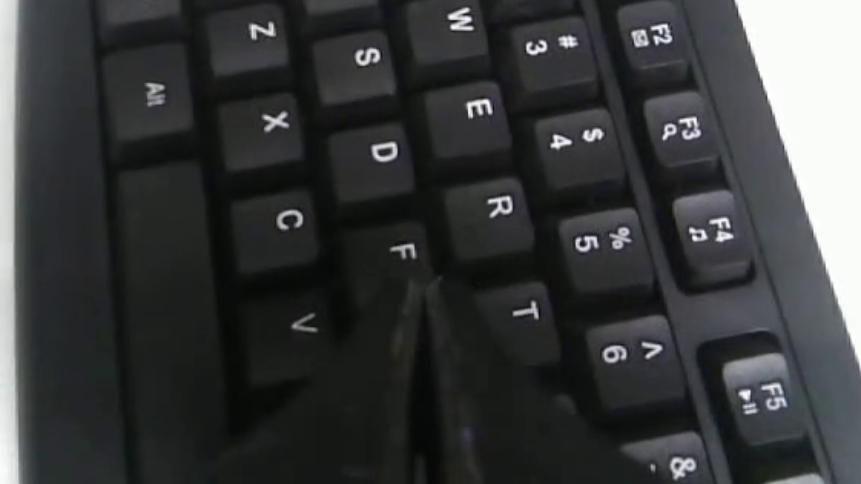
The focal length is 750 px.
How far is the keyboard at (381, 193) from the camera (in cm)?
13.8
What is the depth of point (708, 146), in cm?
13.7
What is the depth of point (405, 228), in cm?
13.4
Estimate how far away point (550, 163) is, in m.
0.136
